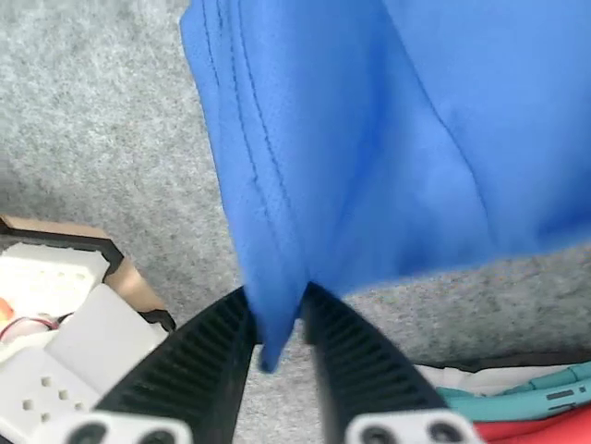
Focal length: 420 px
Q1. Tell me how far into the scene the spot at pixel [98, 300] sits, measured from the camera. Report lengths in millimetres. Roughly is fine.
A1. 219 mm

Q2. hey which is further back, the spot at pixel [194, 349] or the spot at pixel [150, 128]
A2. the spot at pixel [150, 128]

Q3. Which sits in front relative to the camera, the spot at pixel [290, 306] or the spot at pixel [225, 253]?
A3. the spot at pixel [290, 306]

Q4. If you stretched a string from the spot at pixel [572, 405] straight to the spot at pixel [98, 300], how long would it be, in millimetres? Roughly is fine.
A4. 236 mm

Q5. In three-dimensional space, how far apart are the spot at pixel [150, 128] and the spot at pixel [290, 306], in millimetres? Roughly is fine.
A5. 114 mm

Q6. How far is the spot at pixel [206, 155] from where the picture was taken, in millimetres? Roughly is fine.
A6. 195 mm

